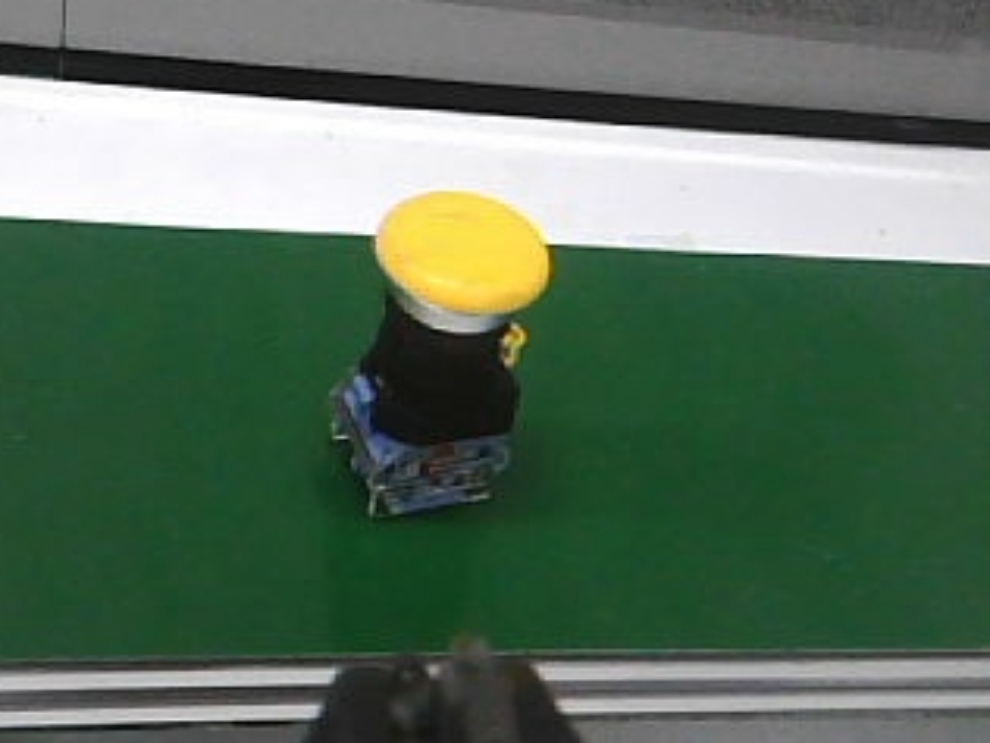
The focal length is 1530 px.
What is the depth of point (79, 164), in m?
0.551
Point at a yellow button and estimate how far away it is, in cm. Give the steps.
Position in the image: (462, 252)
Edge pixels: (384, 225), (547, 280)
Span in pixels = √((547 − 384)² + (280 − 225)²) = 172 px
Physical span ≈ 3.7 cm
Depth = focal length × physical span ÷ span in pixels = 1530 × 3.7 ÷ 172 = 32.9 cm
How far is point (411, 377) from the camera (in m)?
0.341
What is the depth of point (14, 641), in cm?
31.8
